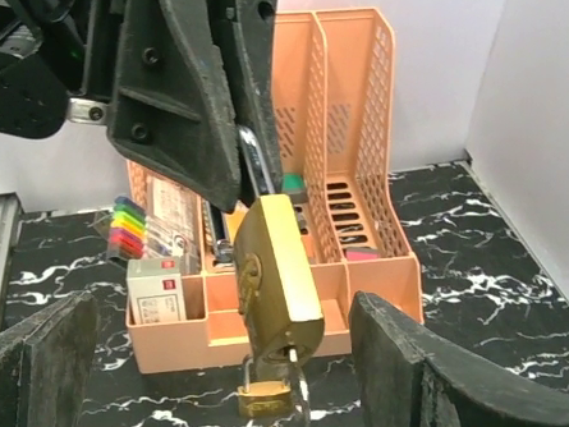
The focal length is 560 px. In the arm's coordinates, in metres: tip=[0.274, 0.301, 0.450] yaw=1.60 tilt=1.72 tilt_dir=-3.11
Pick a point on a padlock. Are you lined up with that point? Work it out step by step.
Padlock: at (279, 270)
Going straight down, the gripper lands: below the picture
Gap right in the picture ~ 0.016 m
Gap up in the picture ~ 0.002 m
Picture right, in the arm's axes = (cos(yaw), sin(yaw)) = (cos(1.60), sin(1.60)) = (-0.029, 1.000)
Picture up, in the arm's axes = (-sin(yaw), cos(yaw)) = (-1.000, -0.029)
Move = gap right * picture right + gap up * picture up = 0.016 * (-0.029, 1.000) + 0.002 * (-1.000, -0.029) = (-0.002, 0.016) m
Target = tip + move = (0.274, 0.301) + (-0.002, 0.016) = (0.272, 0.317) m
Distance to move = sqrt((-0.002)**2 + 0.016**2) = 0.016 m
Lined up (within 0.02 m)? 0.016 < 0.02, so yes
